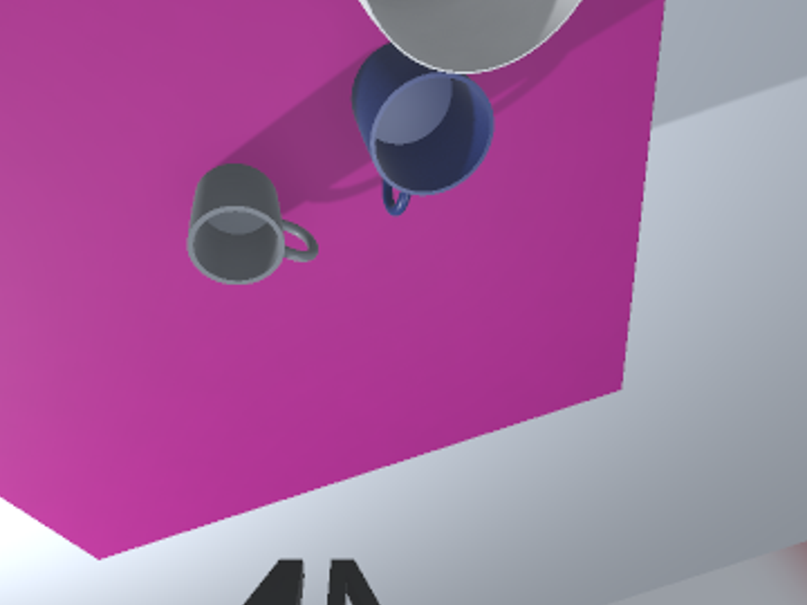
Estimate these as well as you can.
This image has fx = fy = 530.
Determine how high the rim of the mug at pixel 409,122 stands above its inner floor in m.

0.088 metres.

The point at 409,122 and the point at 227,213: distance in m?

0.186 metres.

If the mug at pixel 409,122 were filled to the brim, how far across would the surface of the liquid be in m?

0.088 metres.

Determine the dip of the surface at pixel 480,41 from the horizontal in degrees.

89 deg.

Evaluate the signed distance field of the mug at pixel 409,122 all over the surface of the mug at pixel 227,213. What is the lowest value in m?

0.072 metres.

